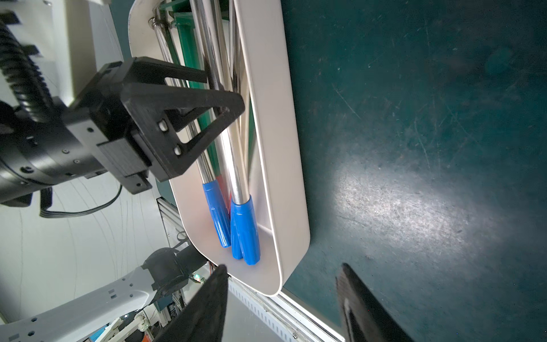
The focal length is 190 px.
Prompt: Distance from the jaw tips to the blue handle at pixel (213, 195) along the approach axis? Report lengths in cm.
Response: 20.4cm

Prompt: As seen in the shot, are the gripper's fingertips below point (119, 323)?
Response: No

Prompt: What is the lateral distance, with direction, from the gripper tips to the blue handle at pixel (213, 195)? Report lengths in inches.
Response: Left by 4.3in

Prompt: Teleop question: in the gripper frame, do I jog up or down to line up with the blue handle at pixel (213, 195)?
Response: Down

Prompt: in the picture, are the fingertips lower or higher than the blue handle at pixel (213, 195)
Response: Lower

